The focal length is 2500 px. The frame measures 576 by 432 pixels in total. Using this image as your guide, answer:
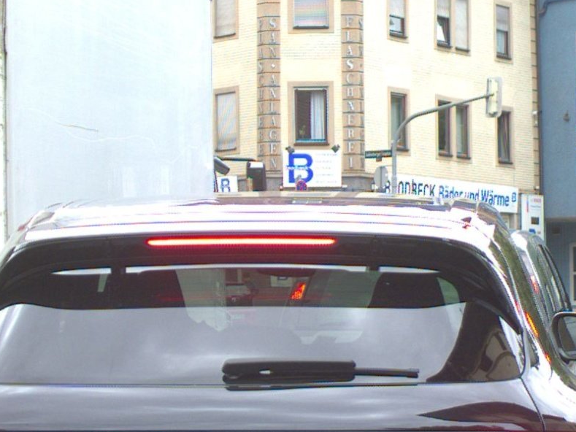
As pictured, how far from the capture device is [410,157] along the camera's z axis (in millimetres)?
70572

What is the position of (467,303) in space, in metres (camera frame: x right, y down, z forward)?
(0.40, 0.19, 5.52)

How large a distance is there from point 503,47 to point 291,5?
9150 mm

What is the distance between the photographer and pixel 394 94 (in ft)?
229

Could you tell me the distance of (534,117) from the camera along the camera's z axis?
254 feet

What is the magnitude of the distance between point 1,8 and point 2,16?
0.05 metres

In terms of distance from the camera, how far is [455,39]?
7309 cm

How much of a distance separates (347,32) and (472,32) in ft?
19.9

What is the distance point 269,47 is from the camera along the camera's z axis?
69858 mm

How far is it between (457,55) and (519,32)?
4.15m

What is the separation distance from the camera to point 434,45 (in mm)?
71977

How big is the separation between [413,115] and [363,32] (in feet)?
11.3

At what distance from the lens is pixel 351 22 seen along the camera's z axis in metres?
69.3

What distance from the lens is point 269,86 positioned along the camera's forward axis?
69.8 m

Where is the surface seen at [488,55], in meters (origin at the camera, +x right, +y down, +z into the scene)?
(5.97, -4.74, 74.75)

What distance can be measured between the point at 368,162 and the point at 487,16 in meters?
8.19

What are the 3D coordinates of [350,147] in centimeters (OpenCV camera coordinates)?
(173, -190, 6910)

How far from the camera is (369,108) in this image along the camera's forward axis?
227 feet
